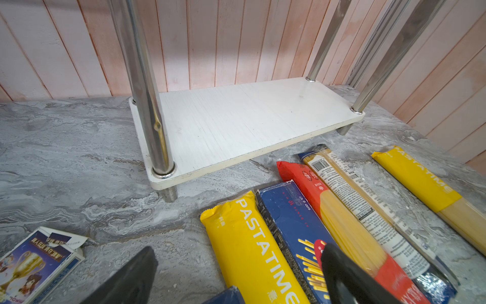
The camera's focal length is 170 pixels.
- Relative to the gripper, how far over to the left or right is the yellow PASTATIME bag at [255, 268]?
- right 0.021 m
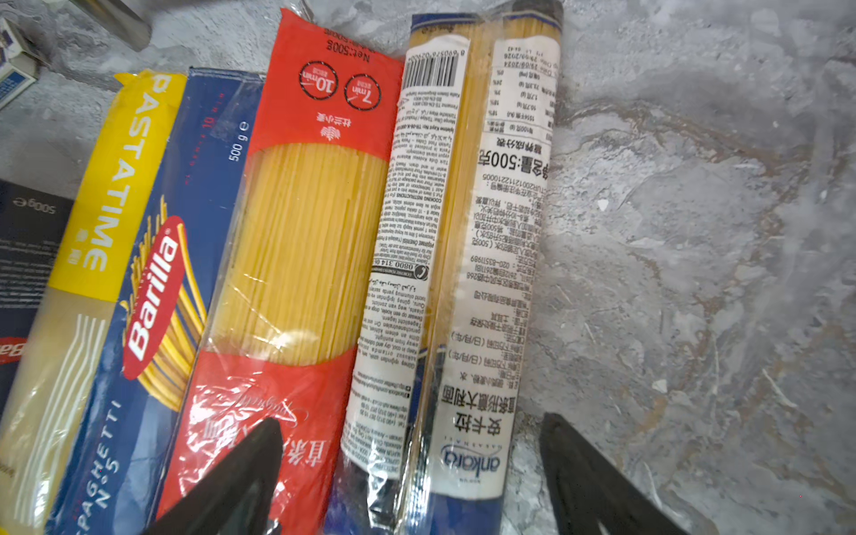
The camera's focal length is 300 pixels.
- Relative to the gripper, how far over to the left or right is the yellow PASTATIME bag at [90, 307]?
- left 0.192 m
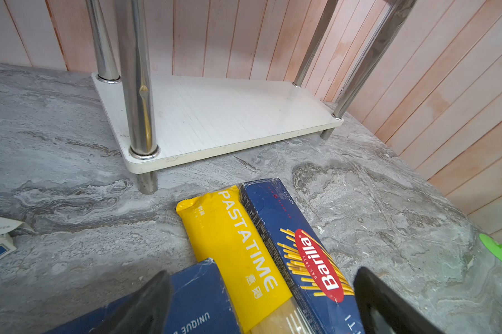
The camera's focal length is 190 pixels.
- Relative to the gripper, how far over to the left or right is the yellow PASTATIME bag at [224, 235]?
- left 0.042 m
